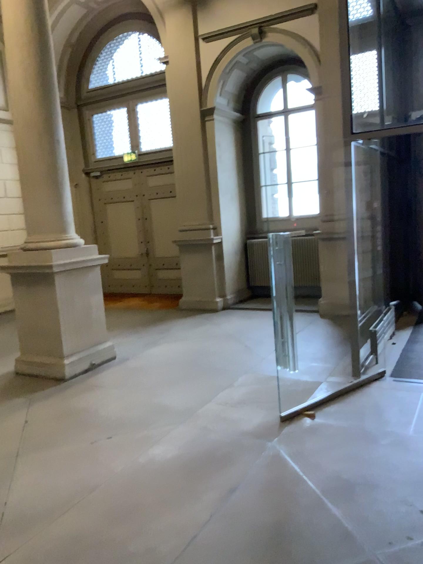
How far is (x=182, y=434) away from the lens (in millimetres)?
3756

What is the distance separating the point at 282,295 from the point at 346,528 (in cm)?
175

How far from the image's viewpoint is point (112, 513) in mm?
2805

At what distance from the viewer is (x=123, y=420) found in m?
4.08

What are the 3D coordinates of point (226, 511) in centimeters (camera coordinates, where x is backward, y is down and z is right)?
(-275, 134, 8)

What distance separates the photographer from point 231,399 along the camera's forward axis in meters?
4.38

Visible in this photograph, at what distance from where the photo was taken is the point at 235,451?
343cm

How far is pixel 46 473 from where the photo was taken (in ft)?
10.8

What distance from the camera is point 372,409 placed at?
394 cm

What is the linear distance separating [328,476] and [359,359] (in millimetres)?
1827

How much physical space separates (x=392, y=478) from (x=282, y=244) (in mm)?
1826

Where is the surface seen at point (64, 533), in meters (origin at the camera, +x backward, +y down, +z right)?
(-2.65, 1.42, -0.83)

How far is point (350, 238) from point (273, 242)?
1.17 metres

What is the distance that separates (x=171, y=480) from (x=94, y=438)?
3.13 ft

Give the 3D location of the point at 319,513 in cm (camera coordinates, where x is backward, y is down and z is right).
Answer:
(-266, 131, 60)

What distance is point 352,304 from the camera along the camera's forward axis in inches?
183

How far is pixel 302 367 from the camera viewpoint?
4.92 m
